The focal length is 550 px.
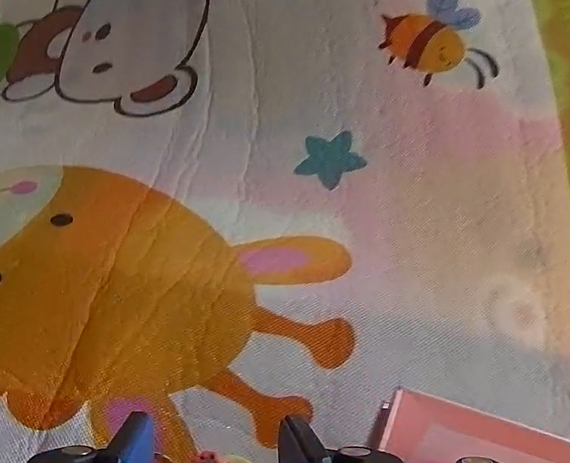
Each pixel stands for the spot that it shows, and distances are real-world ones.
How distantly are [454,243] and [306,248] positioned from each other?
0.087m

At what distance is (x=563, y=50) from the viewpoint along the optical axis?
0.996 feet

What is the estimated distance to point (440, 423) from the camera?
17.3 cm

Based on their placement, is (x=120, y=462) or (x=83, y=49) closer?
(x=120, y=462)

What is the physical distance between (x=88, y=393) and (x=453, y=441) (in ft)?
0.533

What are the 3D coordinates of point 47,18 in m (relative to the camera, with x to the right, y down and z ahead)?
(-0.246, -0.237, 0.527)

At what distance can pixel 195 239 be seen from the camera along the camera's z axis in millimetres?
318

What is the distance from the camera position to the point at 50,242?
0.309m

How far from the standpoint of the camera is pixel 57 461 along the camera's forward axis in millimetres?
83

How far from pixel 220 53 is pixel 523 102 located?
0.232 m

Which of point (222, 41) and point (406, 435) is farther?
point (222, 41)

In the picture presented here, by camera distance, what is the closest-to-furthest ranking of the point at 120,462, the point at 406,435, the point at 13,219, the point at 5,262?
the point at 120,462, the point at 406,435, the point at 5,262, the point at 13,219

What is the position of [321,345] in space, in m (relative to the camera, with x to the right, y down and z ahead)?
(0.018, 0.055, 0.266)

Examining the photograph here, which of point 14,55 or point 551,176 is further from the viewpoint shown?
point 14,55

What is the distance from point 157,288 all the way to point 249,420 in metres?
0.091

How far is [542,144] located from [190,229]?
218 mm

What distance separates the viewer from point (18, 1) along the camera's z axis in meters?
0.550

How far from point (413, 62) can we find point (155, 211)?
0.631 feet

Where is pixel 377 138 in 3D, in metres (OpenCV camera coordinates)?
(0.061, -0.061, 0.355)

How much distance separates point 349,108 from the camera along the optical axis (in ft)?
1.204

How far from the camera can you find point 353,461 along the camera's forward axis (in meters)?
0.098

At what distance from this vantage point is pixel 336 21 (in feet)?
1.225

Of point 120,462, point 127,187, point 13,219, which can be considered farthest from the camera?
point 127,187
